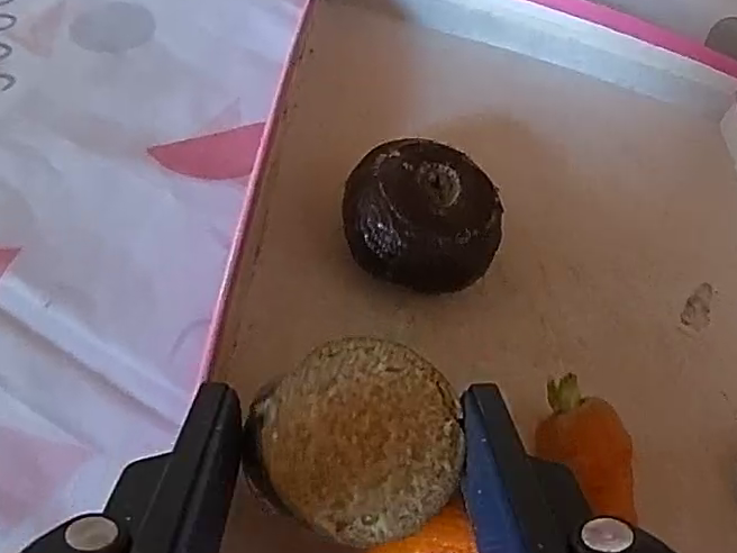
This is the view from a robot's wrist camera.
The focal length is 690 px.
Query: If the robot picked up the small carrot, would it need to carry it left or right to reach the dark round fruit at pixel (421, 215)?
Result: Left.
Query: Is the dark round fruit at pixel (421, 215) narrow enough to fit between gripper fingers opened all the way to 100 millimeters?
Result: Yes.
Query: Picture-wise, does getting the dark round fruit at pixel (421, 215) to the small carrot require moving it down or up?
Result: Down.
